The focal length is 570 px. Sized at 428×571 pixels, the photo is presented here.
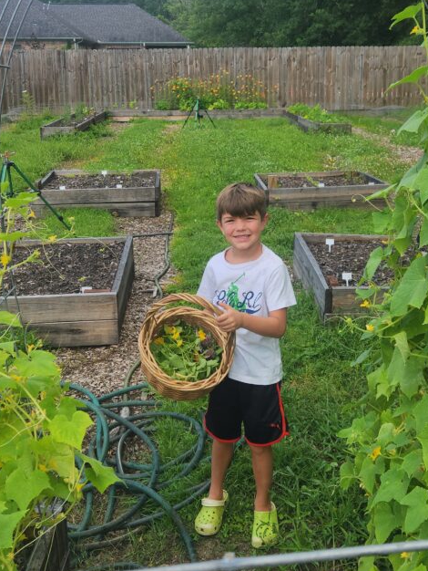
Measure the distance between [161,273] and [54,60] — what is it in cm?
1412

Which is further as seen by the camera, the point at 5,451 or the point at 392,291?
the point at 392,291

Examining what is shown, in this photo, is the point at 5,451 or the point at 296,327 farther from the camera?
the point at 296,327

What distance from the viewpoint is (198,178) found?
7.67 meters

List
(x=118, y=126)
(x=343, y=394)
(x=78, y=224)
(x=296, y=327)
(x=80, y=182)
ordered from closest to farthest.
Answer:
(x=343, y=394), (x=296, y=327), (x=78, y=224), (x=80, y=182), (x=118, y=126)

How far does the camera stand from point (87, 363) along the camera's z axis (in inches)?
144

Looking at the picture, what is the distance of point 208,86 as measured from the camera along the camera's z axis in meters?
16.7

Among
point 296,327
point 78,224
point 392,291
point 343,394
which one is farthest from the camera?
point 78,224

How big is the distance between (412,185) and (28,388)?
1.23m

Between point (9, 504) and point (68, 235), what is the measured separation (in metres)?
3.92

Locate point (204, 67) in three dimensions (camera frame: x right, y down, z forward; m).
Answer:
(-0.31, -6.77, 16.99)

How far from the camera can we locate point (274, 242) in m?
5.31

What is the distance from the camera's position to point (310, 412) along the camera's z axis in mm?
2966

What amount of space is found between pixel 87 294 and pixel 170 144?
24.0ft

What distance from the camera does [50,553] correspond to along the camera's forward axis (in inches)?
74.5

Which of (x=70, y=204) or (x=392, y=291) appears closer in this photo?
(x=392, y=291)

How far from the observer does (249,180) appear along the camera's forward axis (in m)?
7.14

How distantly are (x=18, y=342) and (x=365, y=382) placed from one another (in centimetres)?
211

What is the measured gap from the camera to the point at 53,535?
6.30ft

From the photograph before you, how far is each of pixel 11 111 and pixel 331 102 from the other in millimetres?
9729

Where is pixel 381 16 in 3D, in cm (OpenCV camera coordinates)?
(894, -1431, 2847)

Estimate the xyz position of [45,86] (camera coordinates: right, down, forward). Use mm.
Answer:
(-5095, -6032, 16725)

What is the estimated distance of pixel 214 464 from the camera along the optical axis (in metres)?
2.43
